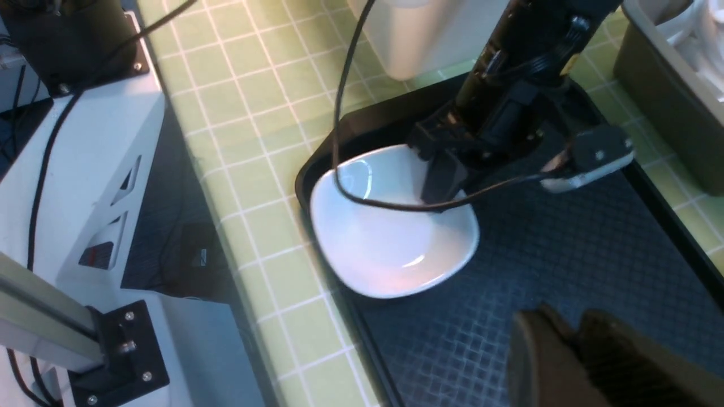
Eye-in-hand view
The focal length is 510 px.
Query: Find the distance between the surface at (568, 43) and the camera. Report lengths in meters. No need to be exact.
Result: 0.29 m, roughly.
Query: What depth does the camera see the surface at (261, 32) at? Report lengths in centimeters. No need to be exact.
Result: Close to 49 cm.
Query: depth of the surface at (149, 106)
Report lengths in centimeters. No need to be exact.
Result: The surface at (149, 106) sits about 46 cm away.
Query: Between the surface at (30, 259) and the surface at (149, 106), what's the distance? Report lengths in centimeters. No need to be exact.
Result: ~16 cm
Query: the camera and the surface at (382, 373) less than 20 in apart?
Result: yep
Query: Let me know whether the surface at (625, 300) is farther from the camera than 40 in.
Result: nope
